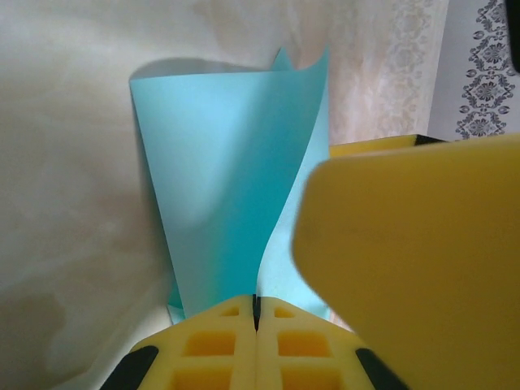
image from the wrist: is it up or down to get on the curled paper at <236, 137>
up
Along the direction of approach, how far does the curled paper at <236, 137> lie ahead of the tips in millimetres?
33
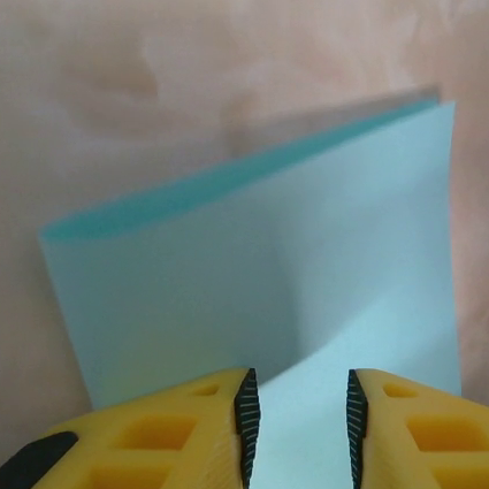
image from the wrist: is it up or down to get on the paper at <296, 261>
up
Along the direction of approach, how far does the paper at <296, 261> lie ahead of the tips in millimetres?
14
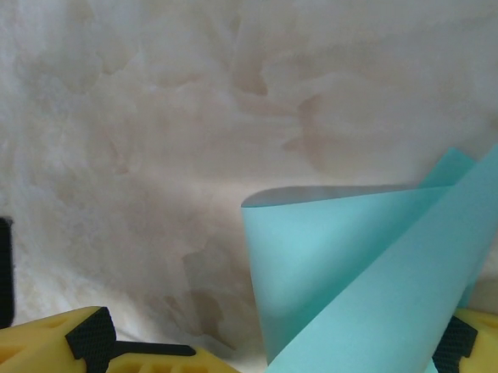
image from the wrist: is it up or down to get on the paper at <366, 244>
up
Along the direction of approach, how far does the paper at <366, 244> lie ahead of the tips in millimetres?
11
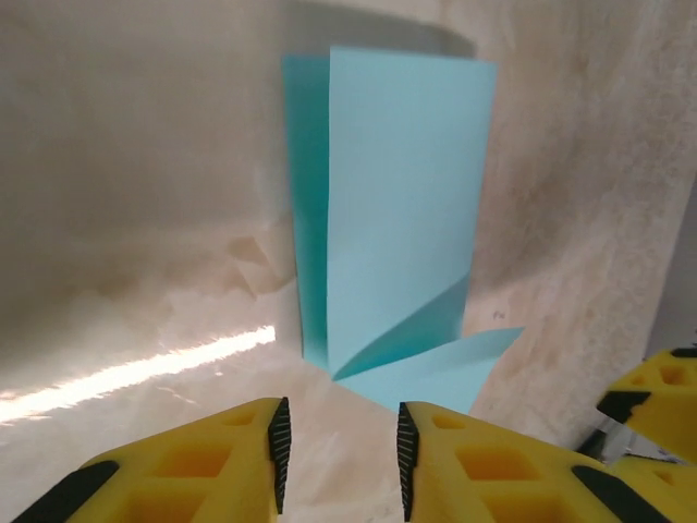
image from the wrist: is it up or down to get on the paper at <388, 128>
up
Along the direction of approach, how far does the paper at <388, 128> lie ahead of the tips in millimetres?
80
